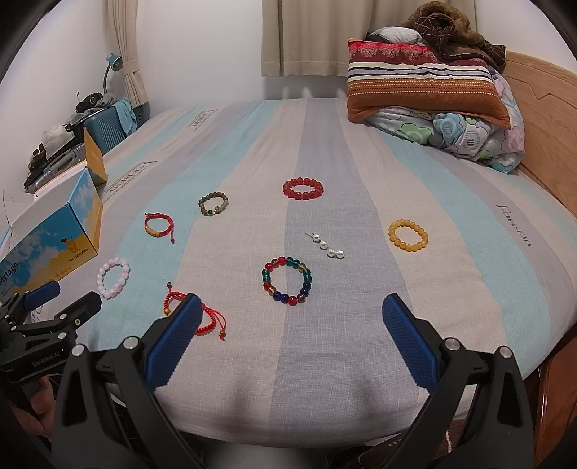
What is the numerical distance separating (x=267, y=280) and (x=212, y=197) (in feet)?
0.71

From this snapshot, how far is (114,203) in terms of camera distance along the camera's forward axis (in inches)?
16.22

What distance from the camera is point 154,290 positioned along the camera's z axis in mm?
246

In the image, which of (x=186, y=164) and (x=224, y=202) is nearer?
(x=224, y=202)

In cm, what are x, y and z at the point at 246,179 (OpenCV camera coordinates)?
(-10.1, -11.8, 45.0)

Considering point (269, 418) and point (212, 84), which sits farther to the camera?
point (212, 84)

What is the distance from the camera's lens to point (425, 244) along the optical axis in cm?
29.2

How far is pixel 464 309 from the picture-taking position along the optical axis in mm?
210

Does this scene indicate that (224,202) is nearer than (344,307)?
No

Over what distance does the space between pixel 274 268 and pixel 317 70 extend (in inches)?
42.35

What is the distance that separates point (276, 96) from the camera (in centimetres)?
109.3

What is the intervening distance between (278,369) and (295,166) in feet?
1.38

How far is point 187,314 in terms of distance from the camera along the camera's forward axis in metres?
0.09

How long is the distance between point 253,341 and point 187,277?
126 mm

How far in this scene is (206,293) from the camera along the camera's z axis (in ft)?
0.81

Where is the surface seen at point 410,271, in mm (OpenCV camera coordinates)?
(153, 48, 263)

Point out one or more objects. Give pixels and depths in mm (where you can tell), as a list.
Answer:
- multicoloured glass bead bracelet (287,280)
- yellow bead bracelet (408,236)
- red bead bracelet (302,188)
- striped bedsheet (361,152): 578 mm

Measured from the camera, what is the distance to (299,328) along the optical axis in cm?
21.6
